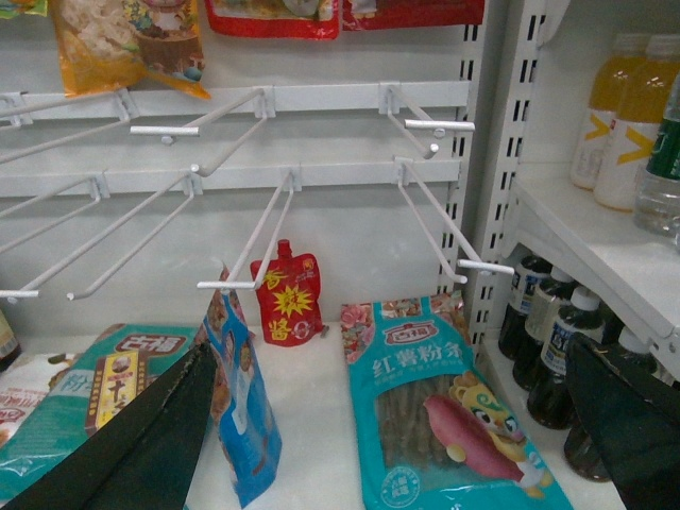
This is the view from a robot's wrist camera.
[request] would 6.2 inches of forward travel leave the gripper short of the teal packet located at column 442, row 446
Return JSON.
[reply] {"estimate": true}
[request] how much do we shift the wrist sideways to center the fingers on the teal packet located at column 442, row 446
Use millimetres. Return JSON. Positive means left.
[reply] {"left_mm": -93}
